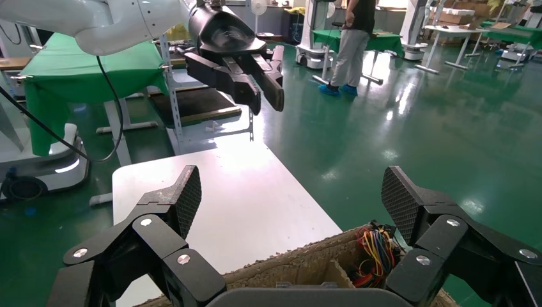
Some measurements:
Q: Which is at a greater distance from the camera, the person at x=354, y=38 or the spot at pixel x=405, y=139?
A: the person at x=354, y=38
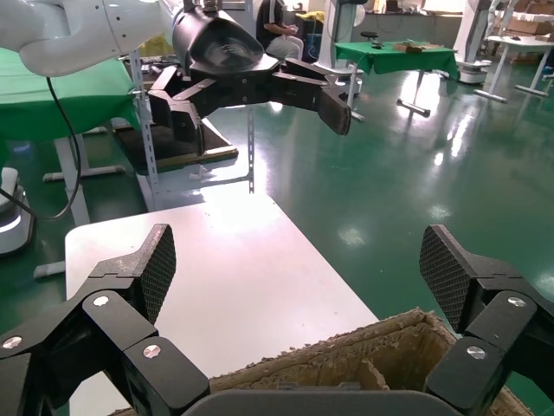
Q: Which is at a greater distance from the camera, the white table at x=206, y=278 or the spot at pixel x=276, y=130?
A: the spot at pixel x=276, y=130
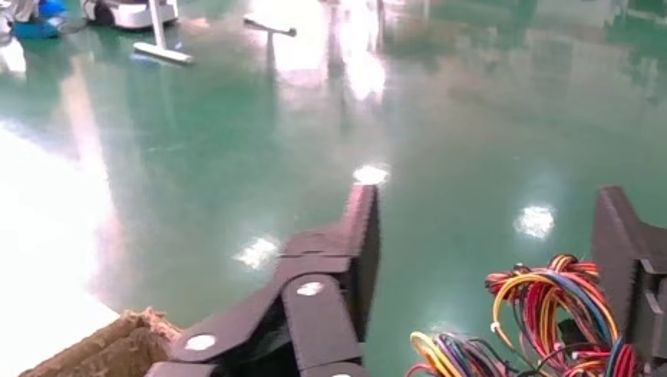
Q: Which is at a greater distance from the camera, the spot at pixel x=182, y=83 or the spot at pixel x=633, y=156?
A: the spot at pixel x=182, y=83
